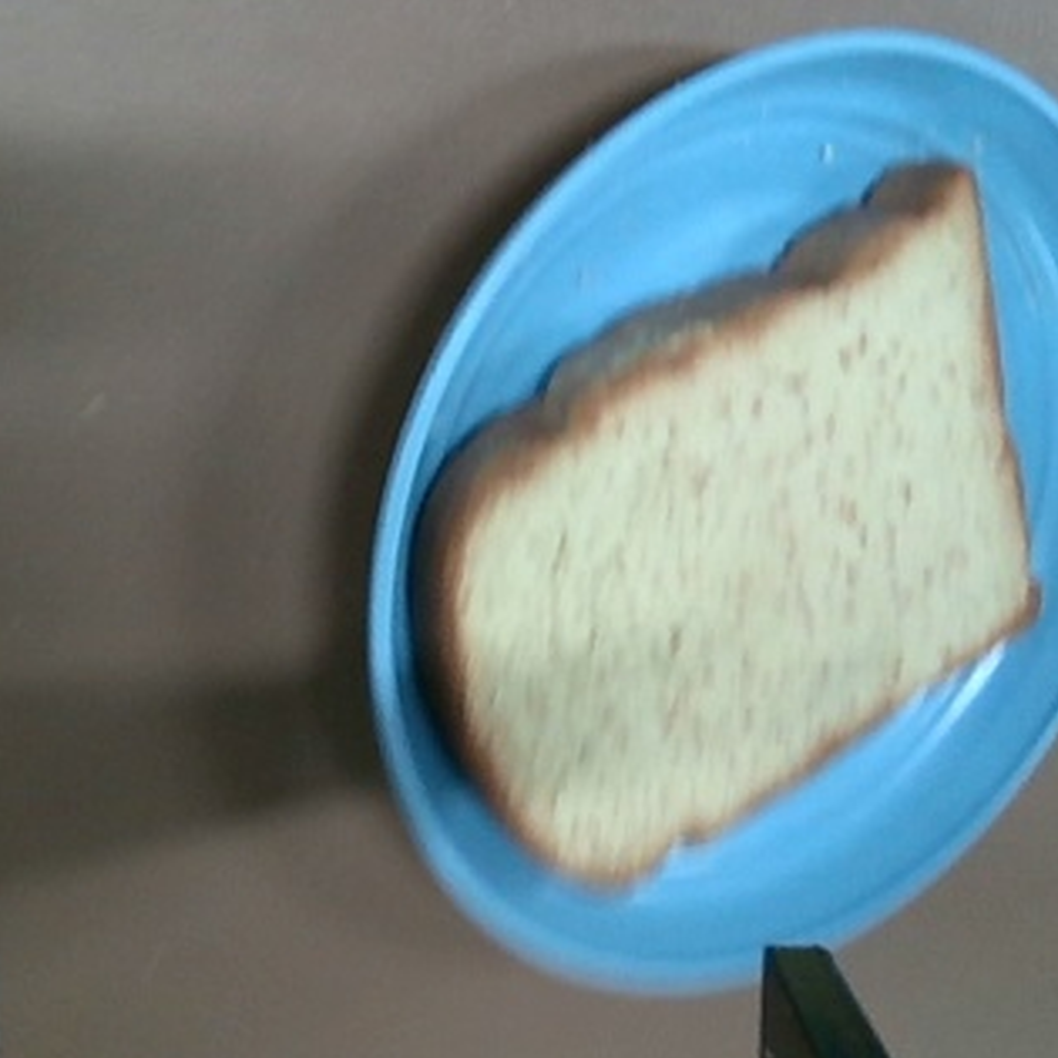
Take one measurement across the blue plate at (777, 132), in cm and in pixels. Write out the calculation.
Actual span ≈ 19.8 cm
Opposite edges: (537, 963), (989, 59)
Span in the image = sqrt((989 - 537)^2 + (963 - 59)^2) = 1011 px
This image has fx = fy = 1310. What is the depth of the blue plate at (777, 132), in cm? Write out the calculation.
Depth = focal length * actual span / span in the image = 1310 * 19.8 / 1011 = 25.7 cm
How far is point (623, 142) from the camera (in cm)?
21.9
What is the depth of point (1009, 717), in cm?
31.5
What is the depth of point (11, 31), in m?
0.191
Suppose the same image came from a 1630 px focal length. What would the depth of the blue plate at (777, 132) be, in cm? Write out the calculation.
Depth = focal length * actual span / span in the image = 1630 * 19.8 / 1011 = 31.9 cm
